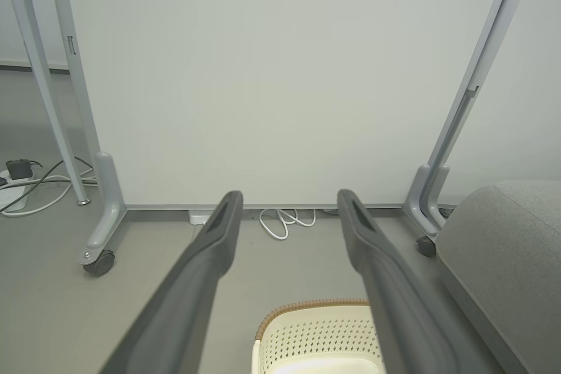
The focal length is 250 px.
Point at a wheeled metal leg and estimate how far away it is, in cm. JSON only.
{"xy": [96, 257], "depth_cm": 57.4}
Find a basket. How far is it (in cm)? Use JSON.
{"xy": [315, 339], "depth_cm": 48.5}
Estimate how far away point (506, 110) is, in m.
0.784
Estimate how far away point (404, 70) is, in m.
0.664
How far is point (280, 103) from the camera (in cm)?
65.2
